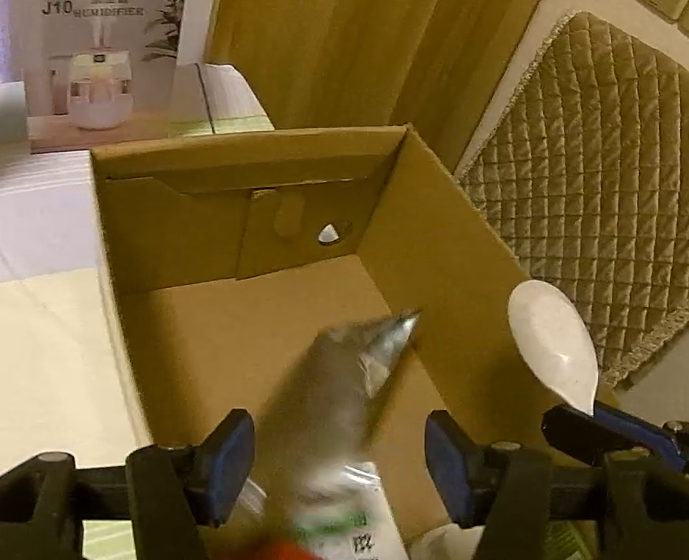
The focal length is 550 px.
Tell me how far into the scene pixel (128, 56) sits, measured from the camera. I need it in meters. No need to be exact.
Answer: 0.40 meters
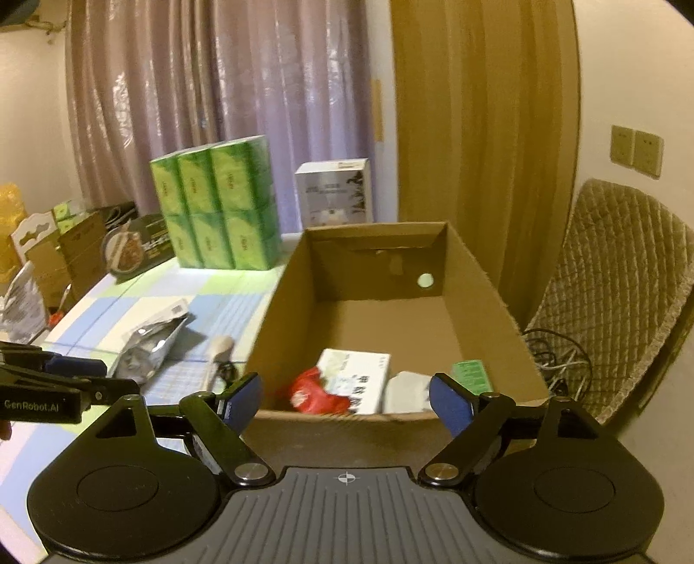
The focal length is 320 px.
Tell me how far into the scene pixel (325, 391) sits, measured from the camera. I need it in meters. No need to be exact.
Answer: 0.27 meters
